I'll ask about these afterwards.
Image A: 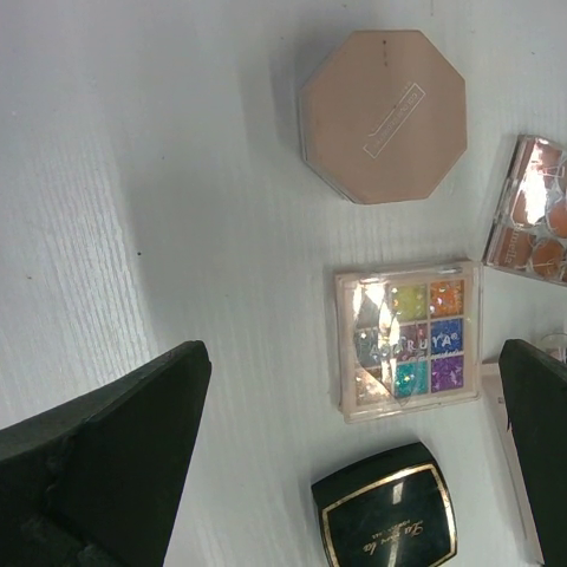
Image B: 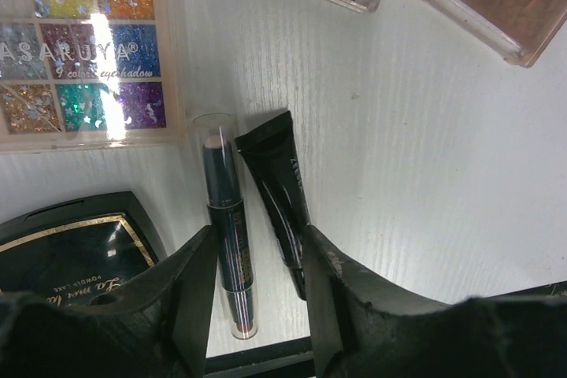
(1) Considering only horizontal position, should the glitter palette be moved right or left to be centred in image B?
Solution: right
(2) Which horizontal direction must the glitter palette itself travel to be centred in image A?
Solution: left
